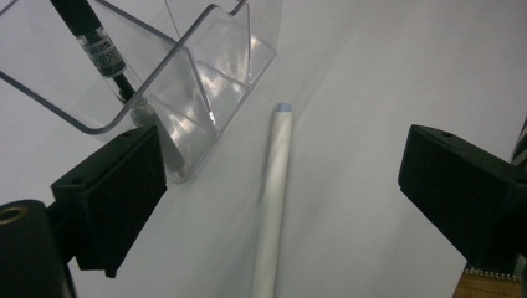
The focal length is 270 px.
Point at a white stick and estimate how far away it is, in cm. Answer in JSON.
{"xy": [282, 119], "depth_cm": 18.4}
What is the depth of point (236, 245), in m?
0.17
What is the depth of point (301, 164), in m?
0.19
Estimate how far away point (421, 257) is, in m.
0.17
